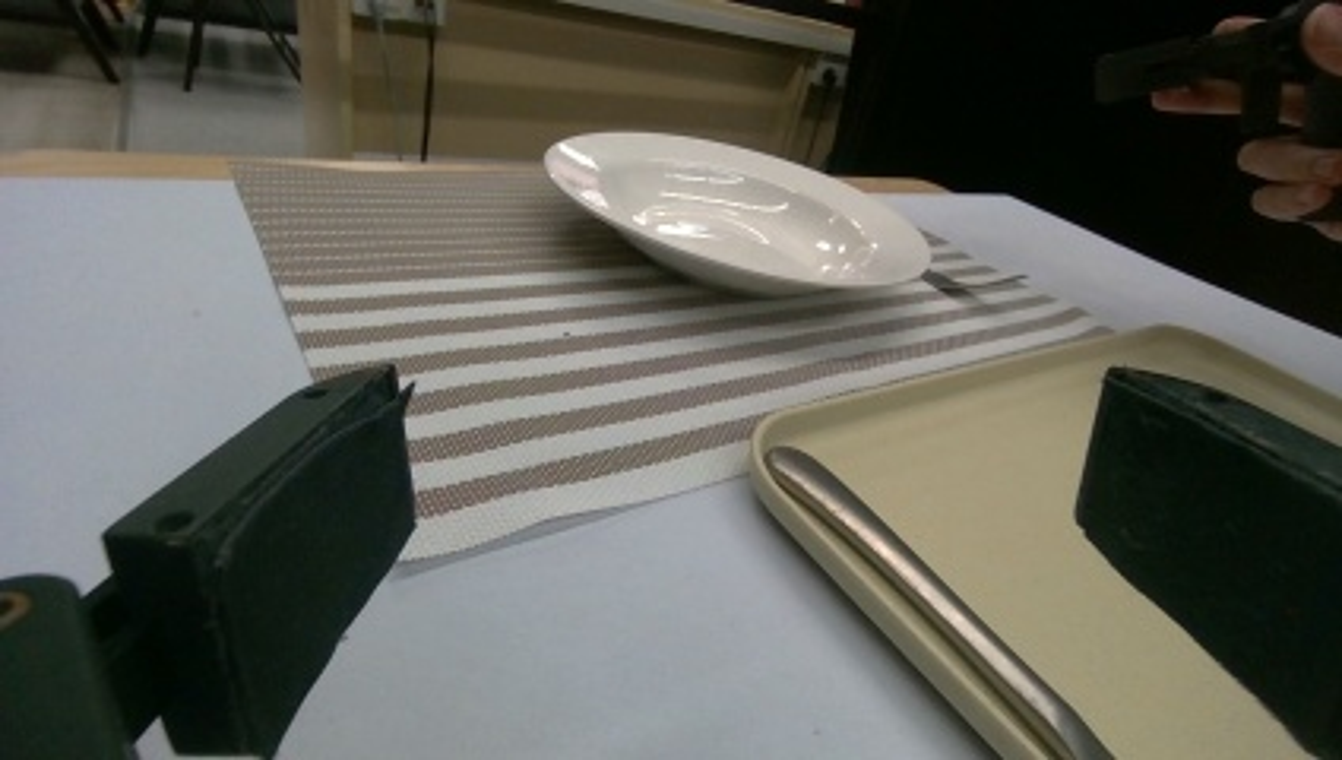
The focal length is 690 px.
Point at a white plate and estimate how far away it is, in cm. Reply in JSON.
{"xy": [742, 220], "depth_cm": 42.7}
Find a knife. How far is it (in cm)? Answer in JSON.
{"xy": [802, 476], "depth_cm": 21.8}
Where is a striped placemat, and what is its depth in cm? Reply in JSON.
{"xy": [599, 372], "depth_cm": 26.3}
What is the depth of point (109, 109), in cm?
224.9
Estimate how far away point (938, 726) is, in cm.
16.3
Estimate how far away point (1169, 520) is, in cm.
8.1
